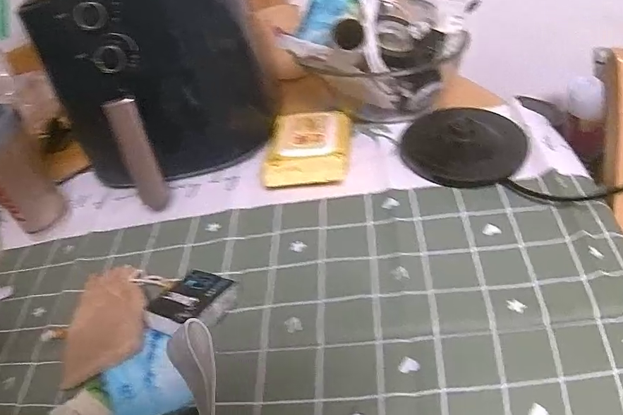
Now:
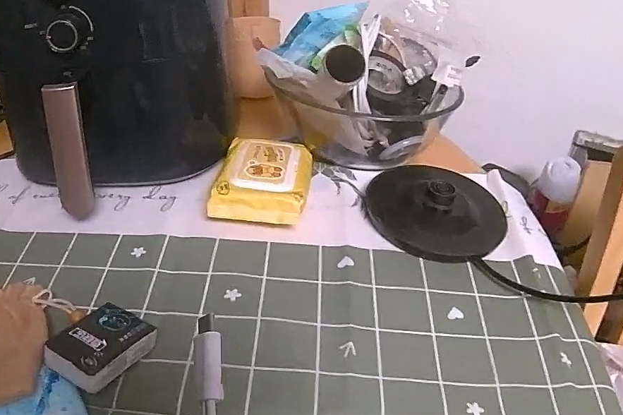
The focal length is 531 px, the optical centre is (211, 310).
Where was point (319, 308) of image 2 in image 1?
[372, 244]
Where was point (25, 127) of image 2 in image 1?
[94, 142]
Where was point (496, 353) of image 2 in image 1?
[531, 257]
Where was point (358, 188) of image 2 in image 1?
[393, 139]
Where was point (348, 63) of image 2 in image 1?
[349, 33]
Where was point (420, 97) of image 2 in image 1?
[428, 47]
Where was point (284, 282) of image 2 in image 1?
[340, 229]
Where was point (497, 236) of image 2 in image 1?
[520, 156]
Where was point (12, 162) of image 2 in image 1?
[90, 175]
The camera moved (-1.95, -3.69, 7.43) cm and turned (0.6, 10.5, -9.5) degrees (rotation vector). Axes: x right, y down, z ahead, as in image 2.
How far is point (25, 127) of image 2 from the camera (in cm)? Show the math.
In image 1: (94, 142)
Lens distortion: too large to triangulate
Depth ≈ 52.4 cm
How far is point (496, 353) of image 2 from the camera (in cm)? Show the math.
In image 1: (531, 257)
Lens distortion: too large to triangulate
Depth ≈ 38.7 cm
